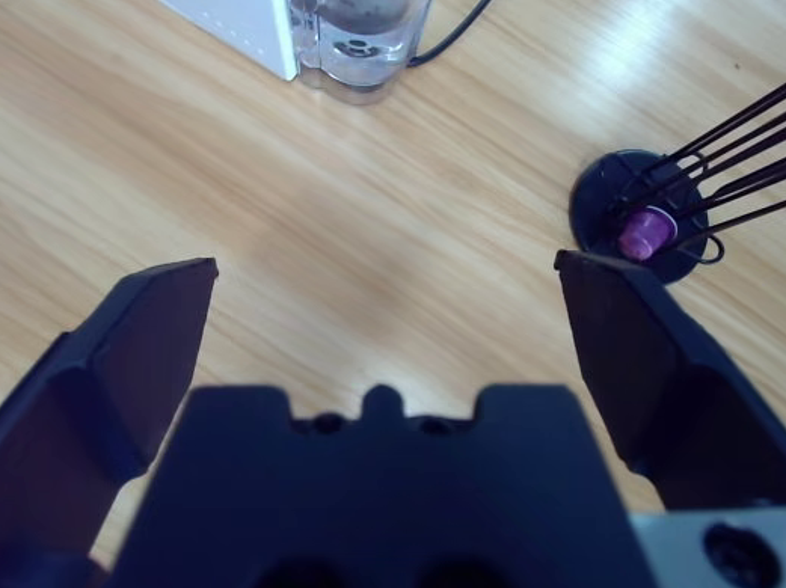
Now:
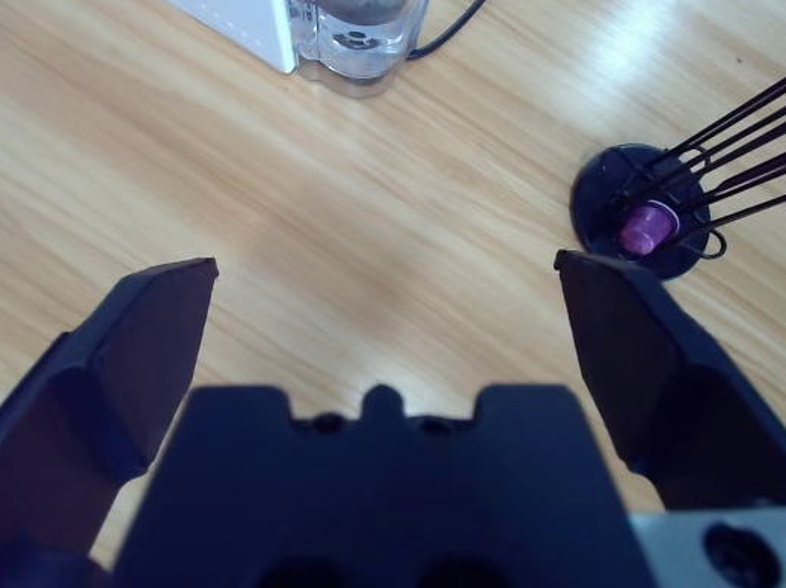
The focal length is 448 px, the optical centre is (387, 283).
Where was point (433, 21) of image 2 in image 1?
[433, 29]
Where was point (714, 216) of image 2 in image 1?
[712, 222]
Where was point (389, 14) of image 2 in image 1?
[390, 23]
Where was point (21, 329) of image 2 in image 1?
[27, 335]
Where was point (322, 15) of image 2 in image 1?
[323, 24]
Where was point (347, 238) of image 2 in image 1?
[348, 244]
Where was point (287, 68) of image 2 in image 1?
[288, 76]
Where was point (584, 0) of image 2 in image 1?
[583, 7]
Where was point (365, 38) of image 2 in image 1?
[366, 46]
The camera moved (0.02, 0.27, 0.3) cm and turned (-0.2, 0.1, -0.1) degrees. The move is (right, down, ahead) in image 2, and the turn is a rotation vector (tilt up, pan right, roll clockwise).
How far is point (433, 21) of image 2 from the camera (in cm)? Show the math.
In image 1: (433, 29)
Lens distortion: small
Without the rotation = (433, 29) rotated by (0.2, -0.1, 0.1) degrees = (433, 27)
Parallax in y = 27 - 21 = 6 px, too small to triangulate
Estimated depth: about 35.9 cm
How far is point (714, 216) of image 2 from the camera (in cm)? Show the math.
In image 1: (712, 222)
Lens distortion: small
Without the rotation = (712, 222) rotated by (0.2, -0.1, 0.1) degrees = (711, 221)
Parallax in y = 221 - 216 = 5 px, too small to triangulate
Estimated depth: about 35.8 cm
